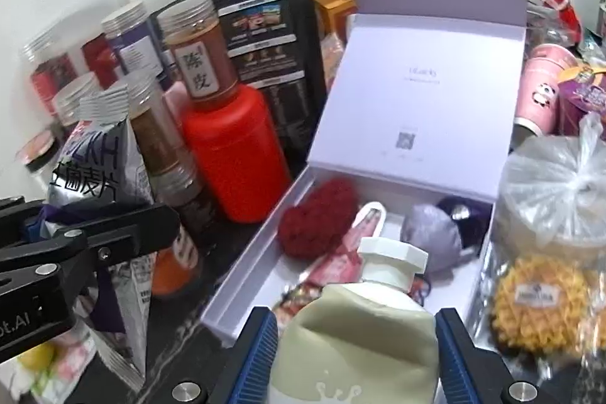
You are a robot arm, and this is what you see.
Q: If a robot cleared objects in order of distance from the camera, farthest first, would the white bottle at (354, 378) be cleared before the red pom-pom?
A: no
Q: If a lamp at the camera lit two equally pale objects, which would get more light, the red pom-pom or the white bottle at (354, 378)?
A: the white bottle
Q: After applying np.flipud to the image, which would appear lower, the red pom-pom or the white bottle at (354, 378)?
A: the red pom-pom
